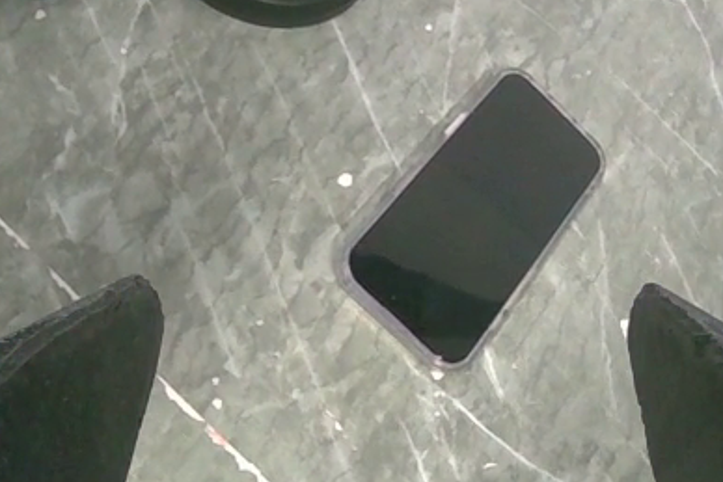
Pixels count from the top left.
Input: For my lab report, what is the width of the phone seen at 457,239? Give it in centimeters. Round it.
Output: 7
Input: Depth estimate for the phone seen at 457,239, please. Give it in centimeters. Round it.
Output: 36
